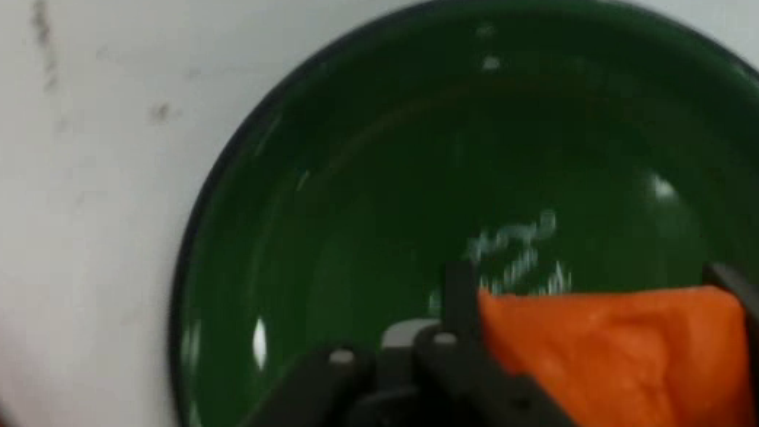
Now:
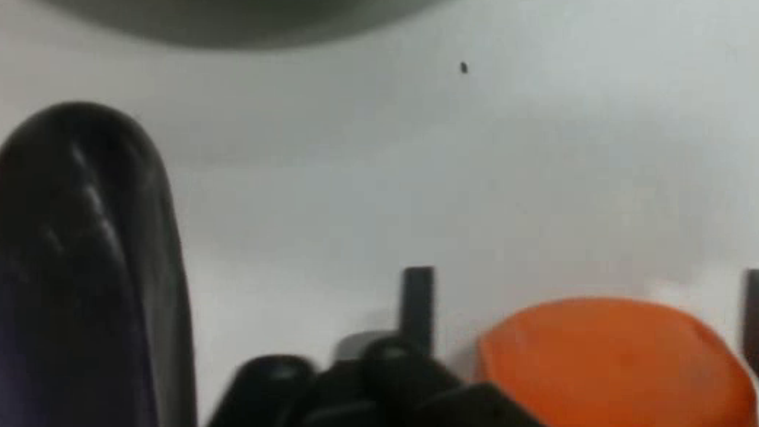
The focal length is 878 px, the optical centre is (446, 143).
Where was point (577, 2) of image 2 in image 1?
out of view
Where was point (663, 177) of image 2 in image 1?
out of view
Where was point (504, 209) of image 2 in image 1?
out of view
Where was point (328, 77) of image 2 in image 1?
out of view
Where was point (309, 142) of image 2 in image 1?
out of view
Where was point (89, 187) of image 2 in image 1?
out of view
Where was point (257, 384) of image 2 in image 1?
on the gripper
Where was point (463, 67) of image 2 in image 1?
out of view
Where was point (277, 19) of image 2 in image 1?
out of view
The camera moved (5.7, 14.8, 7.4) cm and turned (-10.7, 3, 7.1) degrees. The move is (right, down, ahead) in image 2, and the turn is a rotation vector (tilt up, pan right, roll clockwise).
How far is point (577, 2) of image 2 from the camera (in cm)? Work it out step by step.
Match in image 1: out of view, so can't triangulate
Estimated depth ≈ 23.3 cm
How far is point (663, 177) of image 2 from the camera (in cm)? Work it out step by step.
Match in image 1: out of view, so can't triangulate
Estimated depth ≈ 23.1 cm
